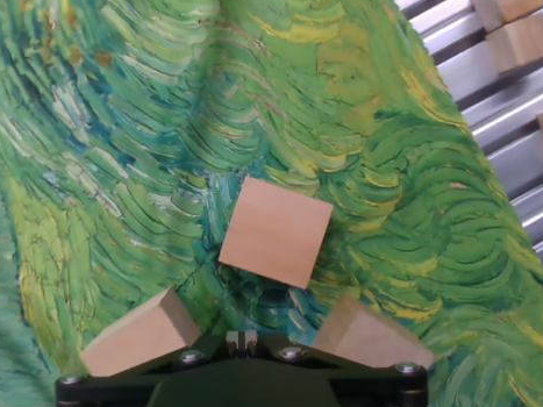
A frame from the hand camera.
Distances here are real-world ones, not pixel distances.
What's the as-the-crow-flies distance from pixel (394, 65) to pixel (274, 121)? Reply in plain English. The segment joining pixel (394, 65) and pixel (274, 121) has a length of 0.099 m.
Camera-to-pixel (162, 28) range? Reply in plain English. The range from the camera to pixel (162, 28) is 0.383 m.
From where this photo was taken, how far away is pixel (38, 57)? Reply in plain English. Measured from the camera, pixel (38, 57) is 0.380 m away.
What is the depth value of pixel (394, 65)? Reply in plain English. The distance from the camera to pixel (394, 65) is 0.396 m.
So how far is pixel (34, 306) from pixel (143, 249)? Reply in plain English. The 3D distance between pixel (34, 306) and pixel (143, 249) comes to 0.090 m.
